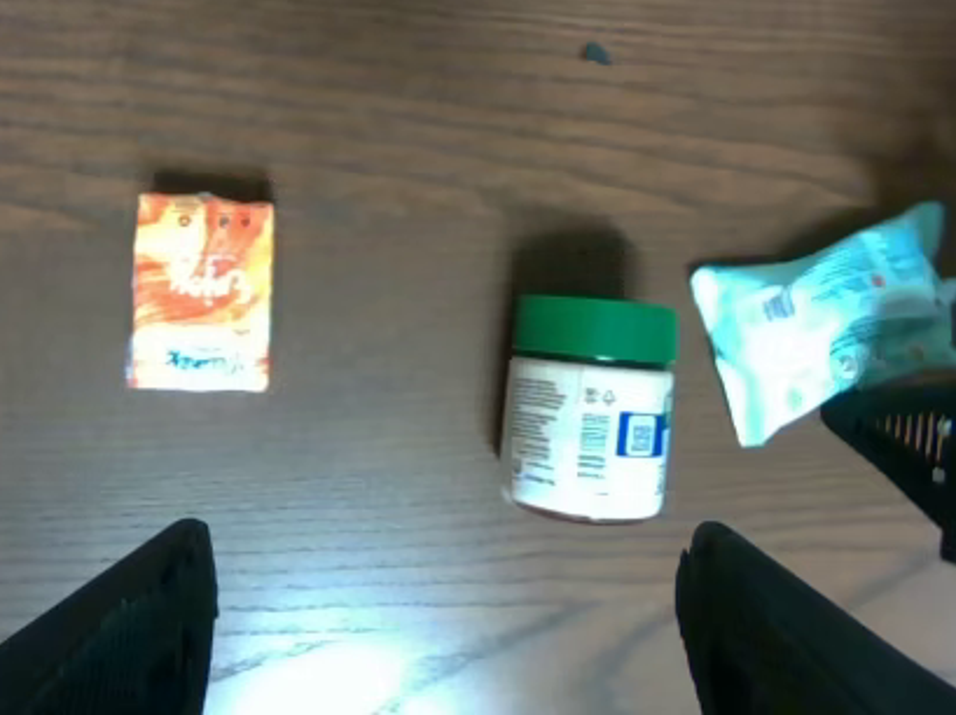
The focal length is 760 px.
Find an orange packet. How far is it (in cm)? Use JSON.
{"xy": [199, 328], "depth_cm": 28.9}
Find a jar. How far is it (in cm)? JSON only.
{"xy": [590, 384], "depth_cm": 28.3}
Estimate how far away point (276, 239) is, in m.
0.32
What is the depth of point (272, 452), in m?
0.32
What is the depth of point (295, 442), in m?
0.32
